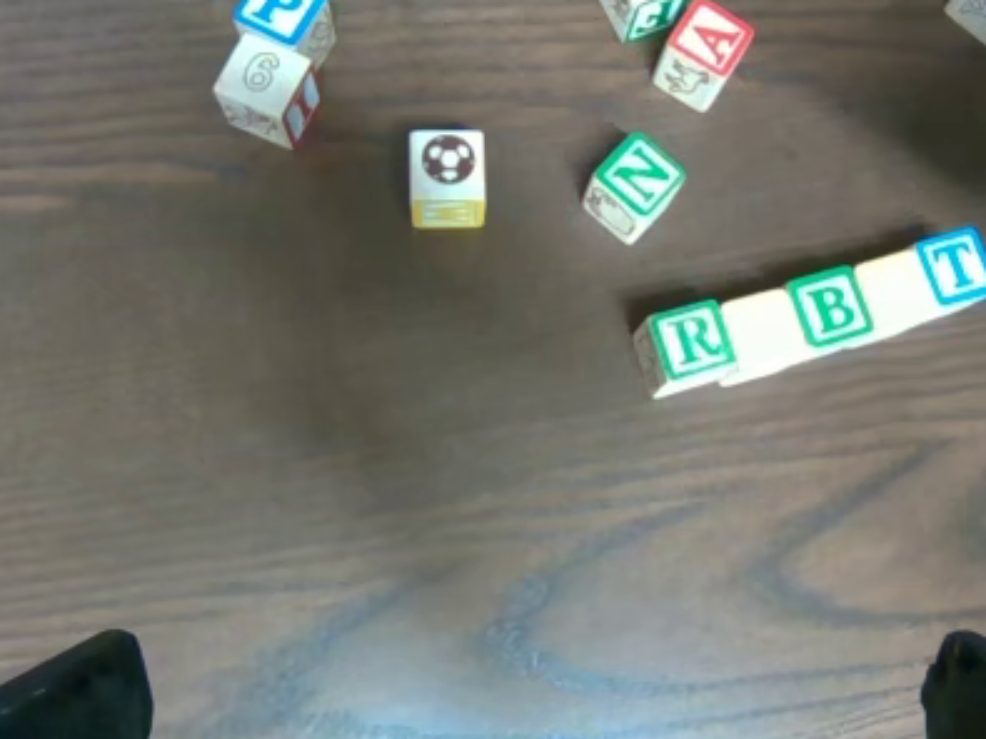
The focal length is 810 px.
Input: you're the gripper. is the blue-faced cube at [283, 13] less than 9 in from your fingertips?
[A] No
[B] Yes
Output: [A]
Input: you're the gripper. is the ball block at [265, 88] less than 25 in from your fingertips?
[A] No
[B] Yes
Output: [B]
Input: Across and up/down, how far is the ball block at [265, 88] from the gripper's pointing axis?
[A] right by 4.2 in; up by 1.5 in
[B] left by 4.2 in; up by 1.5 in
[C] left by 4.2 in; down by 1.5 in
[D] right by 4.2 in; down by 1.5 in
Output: [B]
